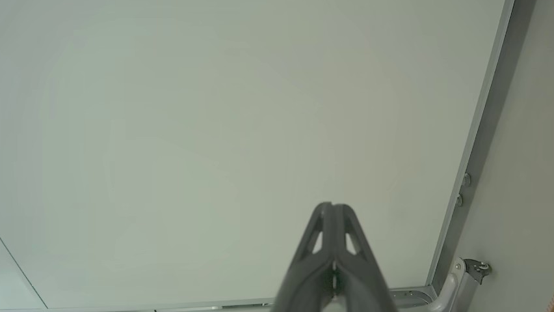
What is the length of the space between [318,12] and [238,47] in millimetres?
164

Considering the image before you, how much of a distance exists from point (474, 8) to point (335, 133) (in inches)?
14.21

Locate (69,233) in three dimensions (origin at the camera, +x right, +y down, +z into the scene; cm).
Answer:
(-50.7, 19.3, 83.9)

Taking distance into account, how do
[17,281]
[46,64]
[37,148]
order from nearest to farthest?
[46,64] → [37,148] → [17,281]

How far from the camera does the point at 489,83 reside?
640 millimetres

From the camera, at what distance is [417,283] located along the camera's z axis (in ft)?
3.007

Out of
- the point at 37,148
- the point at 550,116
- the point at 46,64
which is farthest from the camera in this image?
the point at 37,148

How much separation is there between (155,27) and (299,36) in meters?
0.263

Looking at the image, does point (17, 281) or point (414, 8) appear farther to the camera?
point (17, 281)

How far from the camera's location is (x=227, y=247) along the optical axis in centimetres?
85.5

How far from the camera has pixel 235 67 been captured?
0.660m

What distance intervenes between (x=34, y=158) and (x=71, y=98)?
0.177m

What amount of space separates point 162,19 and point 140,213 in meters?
0.444

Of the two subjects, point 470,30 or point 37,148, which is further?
point 37,148

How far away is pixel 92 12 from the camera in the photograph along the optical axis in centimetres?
62.4

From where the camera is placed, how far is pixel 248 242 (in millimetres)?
847

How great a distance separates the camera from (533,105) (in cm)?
58.7

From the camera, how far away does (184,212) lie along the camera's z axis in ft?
2.644

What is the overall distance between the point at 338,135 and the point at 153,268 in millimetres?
617

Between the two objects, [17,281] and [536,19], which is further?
[17,281]

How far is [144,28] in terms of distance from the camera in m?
0.635

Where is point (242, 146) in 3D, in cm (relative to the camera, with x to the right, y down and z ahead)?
(-7.4, -2.0, 73.1)

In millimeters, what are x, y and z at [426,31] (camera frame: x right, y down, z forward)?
(292, -243, 609)
